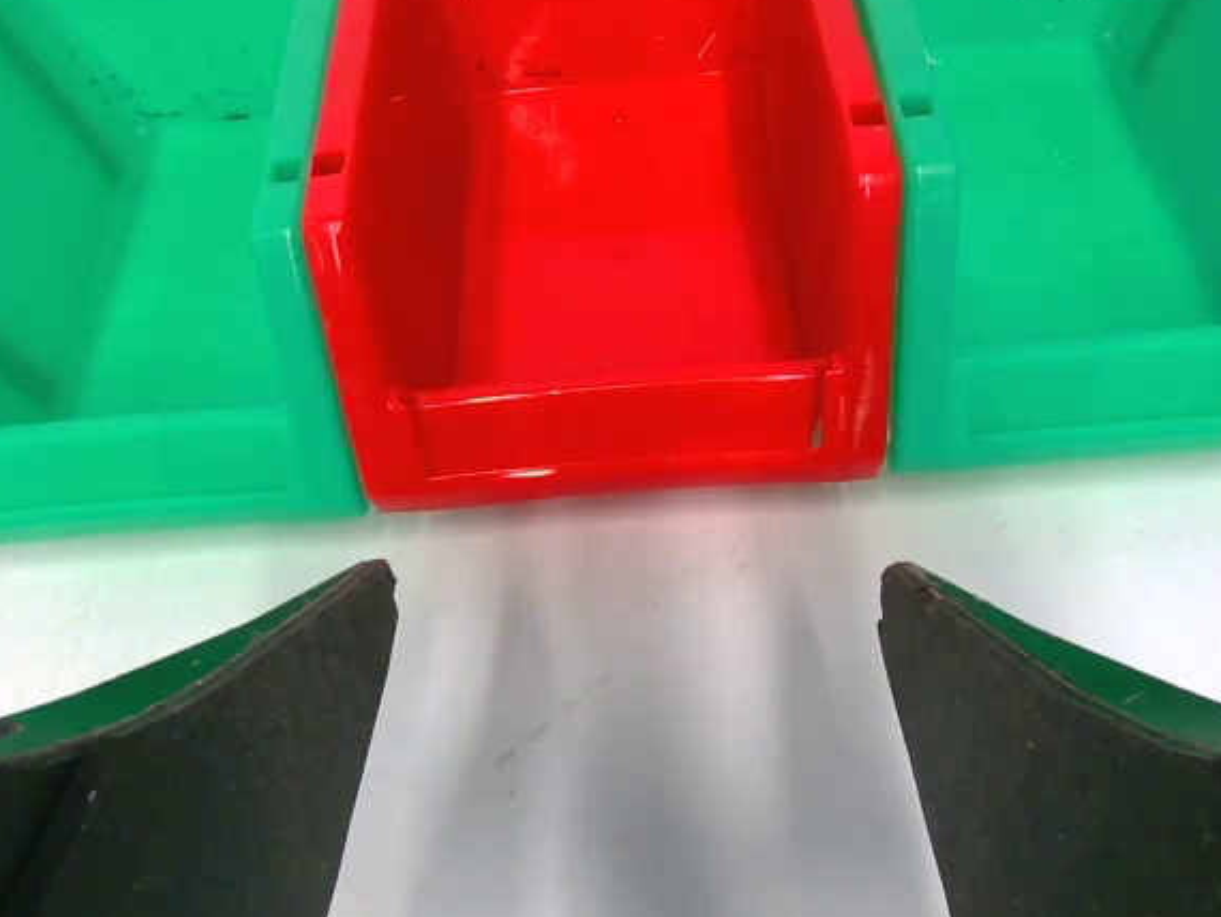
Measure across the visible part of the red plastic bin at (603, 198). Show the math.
Physical size ≈ 12.1 cm
Opposite edges: (307, 238), (896, 238)
Apparent size = 896 − 307 = 589 px
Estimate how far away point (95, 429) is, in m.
0.194
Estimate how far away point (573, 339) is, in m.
0.245
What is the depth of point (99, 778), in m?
0.069
